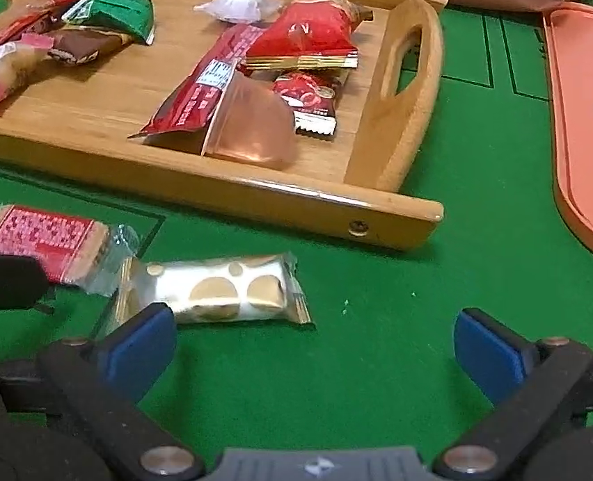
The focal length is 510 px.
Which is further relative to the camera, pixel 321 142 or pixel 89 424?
pixel 321 142

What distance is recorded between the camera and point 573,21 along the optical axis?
410 mm

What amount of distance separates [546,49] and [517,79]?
0.206ft

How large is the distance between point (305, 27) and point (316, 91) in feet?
0.139

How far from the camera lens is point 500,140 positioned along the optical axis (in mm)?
281

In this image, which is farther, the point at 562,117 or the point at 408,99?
the point at 562,117

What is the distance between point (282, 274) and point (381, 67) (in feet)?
0.552

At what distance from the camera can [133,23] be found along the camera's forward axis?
1.029ft

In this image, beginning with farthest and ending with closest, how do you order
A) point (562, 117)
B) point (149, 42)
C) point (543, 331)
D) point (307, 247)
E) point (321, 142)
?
1. point (149, 42)
2. point (562, 117)
3. point (321, 142)
4. point (307, 247)
5. point (543, 331)

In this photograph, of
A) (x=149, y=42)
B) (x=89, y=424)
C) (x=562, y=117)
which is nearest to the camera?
(x=89, y=424)

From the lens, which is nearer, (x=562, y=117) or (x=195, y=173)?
(x=195, y=173)

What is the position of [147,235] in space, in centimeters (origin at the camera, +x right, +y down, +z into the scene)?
(-6.5, -0.2, 22.2)

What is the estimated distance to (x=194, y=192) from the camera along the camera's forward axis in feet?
0.718

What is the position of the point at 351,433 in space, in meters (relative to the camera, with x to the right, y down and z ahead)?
(0.018, 0.065, 0.166)

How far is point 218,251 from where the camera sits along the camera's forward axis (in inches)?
8.59

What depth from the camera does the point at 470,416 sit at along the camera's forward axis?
0.169 metres

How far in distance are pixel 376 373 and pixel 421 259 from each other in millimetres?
60

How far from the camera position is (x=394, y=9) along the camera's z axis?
0.367 m

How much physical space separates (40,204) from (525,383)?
0.227 metres

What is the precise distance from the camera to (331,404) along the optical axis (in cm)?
17.3

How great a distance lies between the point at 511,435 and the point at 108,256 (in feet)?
0.594

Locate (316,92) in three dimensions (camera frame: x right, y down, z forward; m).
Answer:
(0.010, -0.077, 0.263)

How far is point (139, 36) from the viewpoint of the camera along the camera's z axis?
31.6cm
